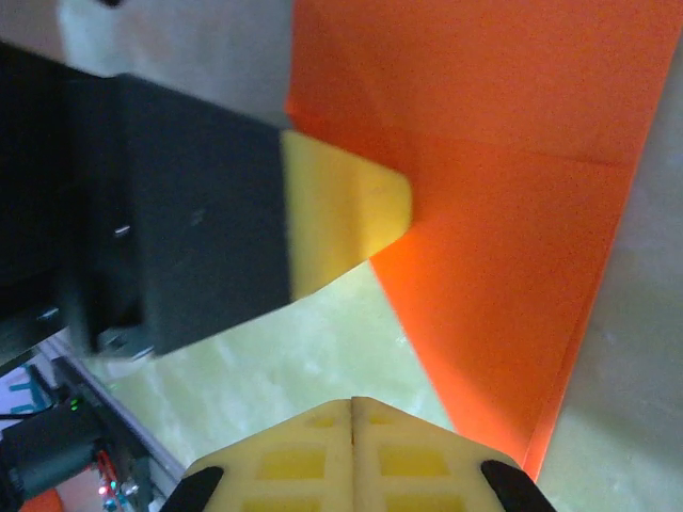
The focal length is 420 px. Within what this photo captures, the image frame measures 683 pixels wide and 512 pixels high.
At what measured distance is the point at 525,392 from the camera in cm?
10.2

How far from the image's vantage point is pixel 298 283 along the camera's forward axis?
88mm

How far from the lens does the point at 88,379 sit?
0.39m

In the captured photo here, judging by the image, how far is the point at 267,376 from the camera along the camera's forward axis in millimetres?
179

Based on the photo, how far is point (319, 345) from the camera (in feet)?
0.49

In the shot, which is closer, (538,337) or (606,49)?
(606,49)

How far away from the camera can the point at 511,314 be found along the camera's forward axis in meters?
0.10

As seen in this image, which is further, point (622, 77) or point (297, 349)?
point (297, 349)

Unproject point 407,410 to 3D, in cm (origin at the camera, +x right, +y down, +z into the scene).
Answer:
(2.0, 4.8, 13.0)

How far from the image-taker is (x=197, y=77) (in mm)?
165

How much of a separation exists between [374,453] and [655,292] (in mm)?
63

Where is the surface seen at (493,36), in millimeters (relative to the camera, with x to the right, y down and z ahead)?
(32, -48, 89)

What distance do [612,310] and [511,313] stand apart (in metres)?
0.02

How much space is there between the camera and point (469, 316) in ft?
0.35

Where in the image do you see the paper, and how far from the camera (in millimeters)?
(503, 161), 94 millimeters

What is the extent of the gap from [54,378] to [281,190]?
19.17 inches

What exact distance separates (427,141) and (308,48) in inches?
1.95

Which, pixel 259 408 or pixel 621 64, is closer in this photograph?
pixel 621 64
